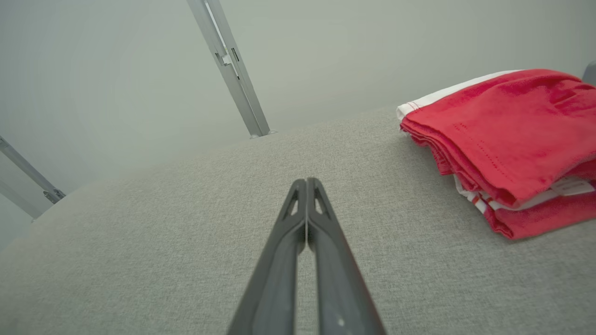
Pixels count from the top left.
| depth to the spot at <434, 72> | 619 millimeters. |
| farther one between the spot at <114, 229> and the spot at <549, 310> | The spot at <114, 229>. |
| the spot at <371, 43> distance to camera | 592 millimeters. |
| the spot at <315, 90> distance from lens | 674 millimeters. |
